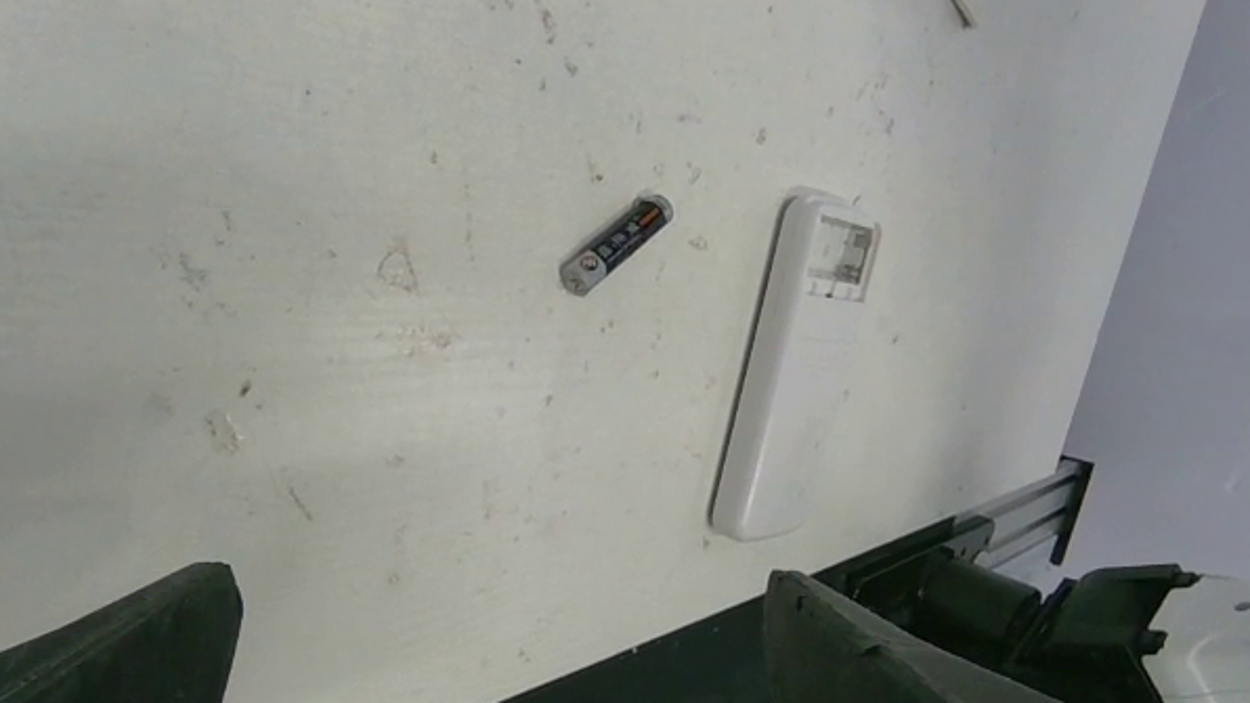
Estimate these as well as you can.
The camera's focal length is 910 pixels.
If something struck the white remote control at <814, 294> on its right as seen in the photo, would the white remote control at <814, 294> move toward the middle or the edge of the frame?

The middle.

After exchanging the two side halves of this picture, would the left half contain the white remote control at <814, 294>?

Yes.

